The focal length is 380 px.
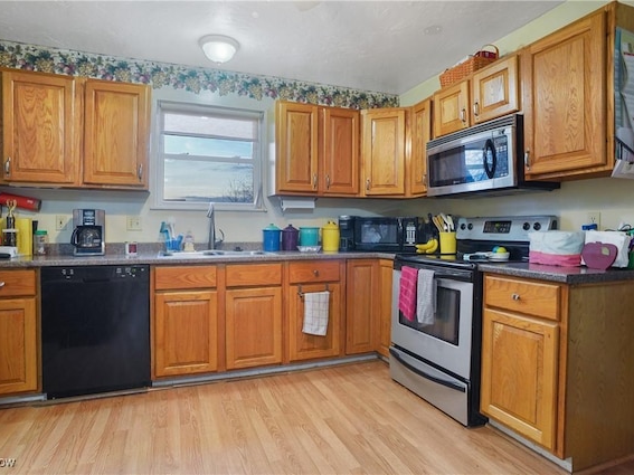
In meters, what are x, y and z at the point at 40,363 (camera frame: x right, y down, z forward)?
(-1.68, 0.77, 2.27)

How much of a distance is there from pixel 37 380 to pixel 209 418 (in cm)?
110

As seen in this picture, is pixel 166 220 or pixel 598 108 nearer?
pixel 598 108

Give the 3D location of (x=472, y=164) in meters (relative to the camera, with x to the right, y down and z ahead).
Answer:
(1.01, -0.48, 2.50)

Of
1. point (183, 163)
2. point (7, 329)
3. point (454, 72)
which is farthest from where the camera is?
point (183, 163)

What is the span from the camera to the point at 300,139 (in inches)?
125

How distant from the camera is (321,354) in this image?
9.65 ft

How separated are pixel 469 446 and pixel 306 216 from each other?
221cm

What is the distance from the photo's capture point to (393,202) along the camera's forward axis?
3.83 m

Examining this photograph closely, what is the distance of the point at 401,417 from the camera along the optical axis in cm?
221

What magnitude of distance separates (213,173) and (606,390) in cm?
298

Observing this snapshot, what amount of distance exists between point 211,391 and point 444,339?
1.54 m

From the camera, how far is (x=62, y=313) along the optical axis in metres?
2.30

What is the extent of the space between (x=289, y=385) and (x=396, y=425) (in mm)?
826

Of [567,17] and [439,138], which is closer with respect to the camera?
[567,17]

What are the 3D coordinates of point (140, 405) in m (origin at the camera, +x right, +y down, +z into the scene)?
(-1.08, 1.03, 2.31)

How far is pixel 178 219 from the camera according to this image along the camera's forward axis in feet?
10.2

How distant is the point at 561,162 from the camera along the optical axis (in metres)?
1.98

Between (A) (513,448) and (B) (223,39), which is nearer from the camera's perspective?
(A) (513,448)

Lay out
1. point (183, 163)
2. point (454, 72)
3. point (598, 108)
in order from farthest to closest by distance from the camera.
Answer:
point (183, 163) > point (454, 72) > point (598, 108)

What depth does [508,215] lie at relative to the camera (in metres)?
2.65

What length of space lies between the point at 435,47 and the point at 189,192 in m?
2.23

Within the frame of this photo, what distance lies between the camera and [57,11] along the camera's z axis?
2.31 meters
